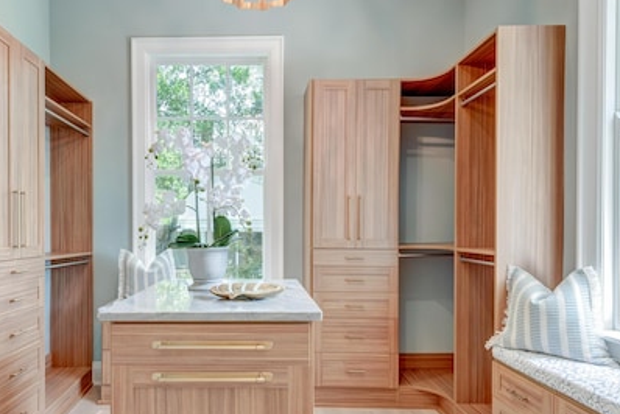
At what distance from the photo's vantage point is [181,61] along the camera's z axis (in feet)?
12.8

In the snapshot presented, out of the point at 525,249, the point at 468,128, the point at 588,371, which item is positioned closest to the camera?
the point at 588,371

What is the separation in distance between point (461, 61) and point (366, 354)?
75.7 inches

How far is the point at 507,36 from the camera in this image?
272 cm

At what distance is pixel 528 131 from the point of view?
272 centimetres

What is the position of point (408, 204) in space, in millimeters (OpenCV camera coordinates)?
(710, -11, 3920)

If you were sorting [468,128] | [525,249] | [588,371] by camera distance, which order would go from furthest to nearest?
[468,128] → [525,249] → [588,371]

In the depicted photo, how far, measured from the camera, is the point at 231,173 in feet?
5.94

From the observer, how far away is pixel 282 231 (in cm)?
381

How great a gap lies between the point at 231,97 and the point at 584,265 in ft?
8.40

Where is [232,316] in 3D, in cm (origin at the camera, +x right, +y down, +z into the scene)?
(-23, 32, 149)

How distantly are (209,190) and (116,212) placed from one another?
2.19 metres

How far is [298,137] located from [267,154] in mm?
262

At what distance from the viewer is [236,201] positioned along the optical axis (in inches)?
71.9

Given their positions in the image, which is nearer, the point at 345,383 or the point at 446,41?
the point at 345,383

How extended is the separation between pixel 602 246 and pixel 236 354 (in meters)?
1.82

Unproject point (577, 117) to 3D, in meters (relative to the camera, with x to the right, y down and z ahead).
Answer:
(1.23, -0.41, 2.61)

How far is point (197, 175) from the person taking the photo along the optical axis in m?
1.83

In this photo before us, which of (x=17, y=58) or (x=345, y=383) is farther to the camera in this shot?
(x=345, y=383)

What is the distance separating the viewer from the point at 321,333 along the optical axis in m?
3.42

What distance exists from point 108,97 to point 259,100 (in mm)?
1142

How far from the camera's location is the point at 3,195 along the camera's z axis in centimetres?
233

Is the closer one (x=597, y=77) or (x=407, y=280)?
(x=597, y=77)
